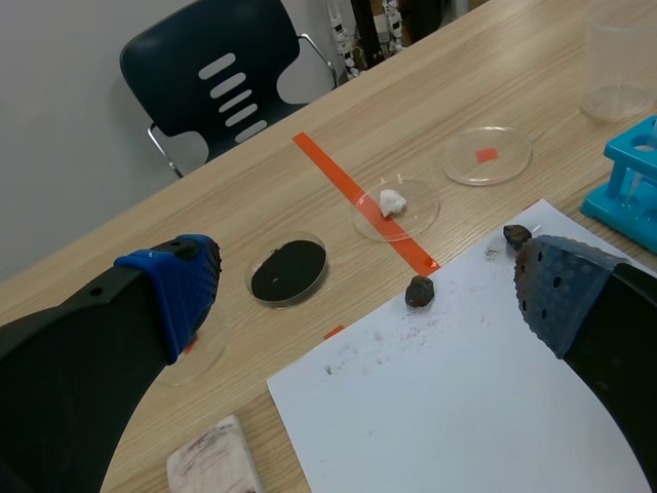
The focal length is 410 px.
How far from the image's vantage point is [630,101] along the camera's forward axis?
0.394m

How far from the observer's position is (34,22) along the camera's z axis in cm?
88.8

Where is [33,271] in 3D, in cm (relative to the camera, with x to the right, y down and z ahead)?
(-43.1, 2.6, 57.6)

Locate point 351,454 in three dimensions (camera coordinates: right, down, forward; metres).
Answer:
(0.014, 0.143, 0.287)

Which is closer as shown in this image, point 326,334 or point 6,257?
point 326,334

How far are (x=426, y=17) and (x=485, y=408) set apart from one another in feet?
7.823

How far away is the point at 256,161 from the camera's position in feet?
1.879

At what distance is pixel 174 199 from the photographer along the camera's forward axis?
1.899 ft

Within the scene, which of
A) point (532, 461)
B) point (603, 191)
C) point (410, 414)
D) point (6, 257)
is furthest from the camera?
point (6, 257)

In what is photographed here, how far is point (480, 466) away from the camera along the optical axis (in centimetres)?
25.7

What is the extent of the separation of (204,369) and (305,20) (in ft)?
6.027

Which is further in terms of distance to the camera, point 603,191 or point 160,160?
point 160,160

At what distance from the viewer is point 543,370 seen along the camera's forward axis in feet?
0.924

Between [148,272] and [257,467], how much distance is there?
268mm

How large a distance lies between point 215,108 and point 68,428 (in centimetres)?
118.4

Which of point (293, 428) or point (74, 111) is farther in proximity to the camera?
point (74, 111)

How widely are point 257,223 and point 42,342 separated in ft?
1.408

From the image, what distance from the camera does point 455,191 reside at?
41.6 cm

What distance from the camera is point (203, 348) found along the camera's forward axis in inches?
15.33

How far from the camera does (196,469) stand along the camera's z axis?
0.979 feet

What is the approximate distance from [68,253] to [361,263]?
1.475ft

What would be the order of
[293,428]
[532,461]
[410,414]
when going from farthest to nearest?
[293,428]
[410,414]
[532,461]

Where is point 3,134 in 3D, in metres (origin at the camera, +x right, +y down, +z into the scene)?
(-0.775, -0.283, 0.943)
